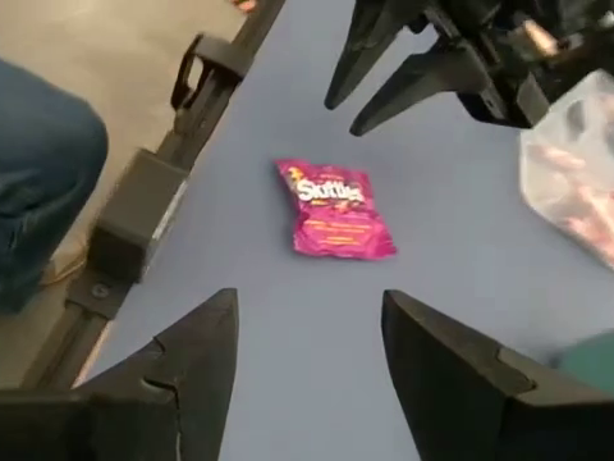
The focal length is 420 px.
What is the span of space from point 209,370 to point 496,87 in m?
0.259

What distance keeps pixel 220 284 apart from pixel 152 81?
40.00 inches

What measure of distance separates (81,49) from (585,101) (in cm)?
108.2

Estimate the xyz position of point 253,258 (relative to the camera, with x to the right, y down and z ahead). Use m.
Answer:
(-0.031, 0.016, 0.237)

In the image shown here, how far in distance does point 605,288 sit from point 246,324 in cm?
38.8

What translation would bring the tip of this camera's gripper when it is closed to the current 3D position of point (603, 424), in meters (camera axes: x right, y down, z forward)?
(0.030, 0.002, -0.063)

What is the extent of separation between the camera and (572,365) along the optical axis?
31.7cm

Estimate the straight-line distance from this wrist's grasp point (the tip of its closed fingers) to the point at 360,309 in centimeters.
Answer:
15.9

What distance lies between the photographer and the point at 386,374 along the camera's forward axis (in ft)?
0.833

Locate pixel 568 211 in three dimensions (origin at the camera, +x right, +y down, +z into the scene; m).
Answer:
(0.254, -0.018, 0.425)

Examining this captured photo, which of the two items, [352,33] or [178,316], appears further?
[352,33]

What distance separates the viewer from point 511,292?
349 millimetres

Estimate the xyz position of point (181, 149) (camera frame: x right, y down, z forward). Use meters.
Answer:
(-0.075, -0.048, 0.242)

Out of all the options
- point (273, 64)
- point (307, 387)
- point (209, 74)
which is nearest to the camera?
point (307, 387)

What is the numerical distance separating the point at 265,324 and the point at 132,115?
938 mm

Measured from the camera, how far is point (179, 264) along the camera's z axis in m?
0.213

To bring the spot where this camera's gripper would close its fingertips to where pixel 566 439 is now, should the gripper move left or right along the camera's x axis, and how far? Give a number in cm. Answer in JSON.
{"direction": "right", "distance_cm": 2.9}

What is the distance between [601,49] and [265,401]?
552mm

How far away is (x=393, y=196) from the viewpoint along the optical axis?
0.322 m

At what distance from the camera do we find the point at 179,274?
0.210m

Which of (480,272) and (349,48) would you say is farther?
(480,272)

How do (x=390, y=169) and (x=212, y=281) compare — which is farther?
(x=390, y=169)

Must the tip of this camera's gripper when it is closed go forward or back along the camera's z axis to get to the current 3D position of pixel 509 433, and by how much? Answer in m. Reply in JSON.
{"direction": "back", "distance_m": 0.049}

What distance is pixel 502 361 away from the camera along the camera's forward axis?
0.071 metres

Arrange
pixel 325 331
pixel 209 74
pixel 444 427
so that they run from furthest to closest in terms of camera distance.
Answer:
pixel 209 74 > pixel 325 331 > pixel 444 427

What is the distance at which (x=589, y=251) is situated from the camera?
1.451 feet

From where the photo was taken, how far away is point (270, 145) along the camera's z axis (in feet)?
0.909
